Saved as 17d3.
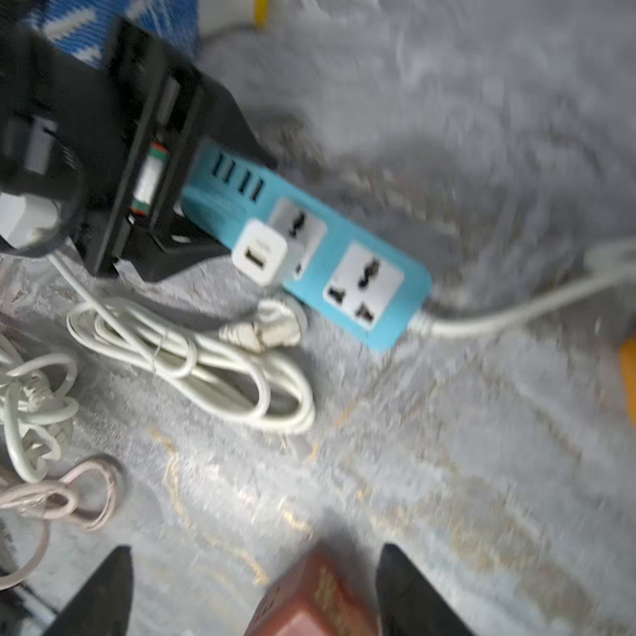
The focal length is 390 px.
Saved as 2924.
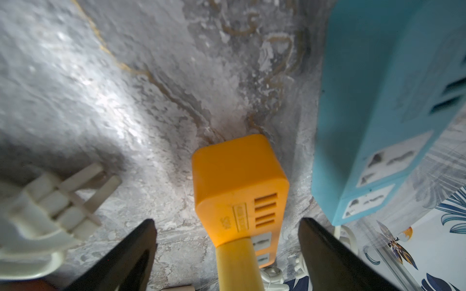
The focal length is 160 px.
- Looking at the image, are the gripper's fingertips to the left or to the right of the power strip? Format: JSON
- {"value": "left"}
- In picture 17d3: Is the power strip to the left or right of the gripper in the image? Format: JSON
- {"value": "left"}
